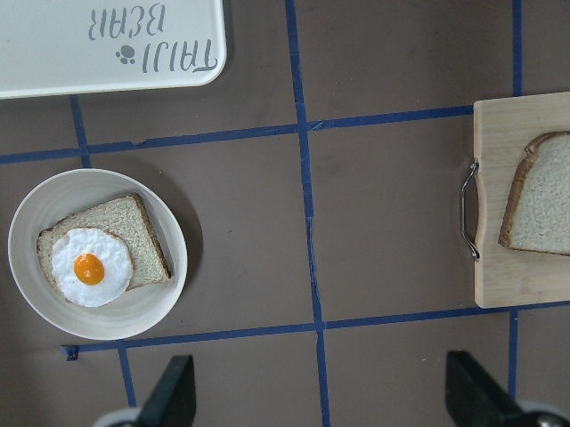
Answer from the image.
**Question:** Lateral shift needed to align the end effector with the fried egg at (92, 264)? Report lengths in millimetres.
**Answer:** The lateral offset of the fried egg at (92, 264) from the gripper fingertips is 227 mm to the left.

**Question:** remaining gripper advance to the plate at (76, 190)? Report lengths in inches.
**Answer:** Along where the gripper points, the separation between its tips and the plate at (76, 190) is 11.9 in.

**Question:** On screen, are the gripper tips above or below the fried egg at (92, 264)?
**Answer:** The gripper tips appear below the fried egg at (92, 264) in the photo.

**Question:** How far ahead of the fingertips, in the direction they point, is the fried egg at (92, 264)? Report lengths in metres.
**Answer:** Ignoring sideways offset, the fried egg at (92, 264) is ahead of the fingertips along the approach axis by 0.294 m.

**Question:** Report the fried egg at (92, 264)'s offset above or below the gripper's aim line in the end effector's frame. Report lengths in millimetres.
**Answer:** The up/down move of the end effector in its own frame that lines it up with the fried egg at (92, 264) is 31 mm down.

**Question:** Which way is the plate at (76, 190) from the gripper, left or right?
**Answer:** The side of the gripper that the plate at (76, 190) is on is the left.

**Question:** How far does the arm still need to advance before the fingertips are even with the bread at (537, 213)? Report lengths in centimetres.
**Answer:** The forward offset of the bread at (537, 213) from the gripper's fingertips along the approach axis is 29.5 cm.

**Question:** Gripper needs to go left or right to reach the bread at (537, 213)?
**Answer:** Measured against the claw, the bread at (537, 213) lies right.

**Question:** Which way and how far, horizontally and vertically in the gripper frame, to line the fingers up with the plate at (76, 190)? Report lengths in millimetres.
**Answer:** To line the gripper up with the plate at (76, 190) in its own frame, it should move 245 mm to the left and 50 mm up.

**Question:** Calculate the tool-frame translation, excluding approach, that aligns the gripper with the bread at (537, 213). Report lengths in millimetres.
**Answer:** In gripper coordinates, pointing the fingers straight at the bread at (537, 213) calls for a shift of 260 mm to the right and 26 mm up.

